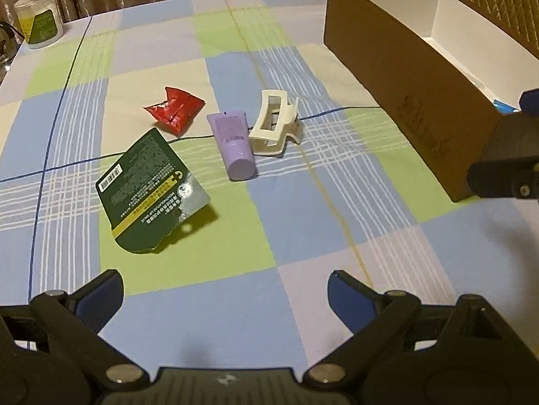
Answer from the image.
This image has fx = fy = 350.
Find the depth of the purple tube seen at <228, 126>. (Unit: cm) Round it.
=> It's about 36 centimeters away.
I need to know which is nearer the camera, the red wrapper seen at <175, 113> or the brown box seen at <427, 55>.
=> The nearer one is the brown box.
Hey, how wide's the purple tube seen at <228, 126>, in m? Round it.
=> Around 0.03 meters, I'd say.
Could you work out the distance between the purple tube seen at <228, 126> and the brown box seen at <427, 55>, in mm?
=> The distance is about 223 millimeters.
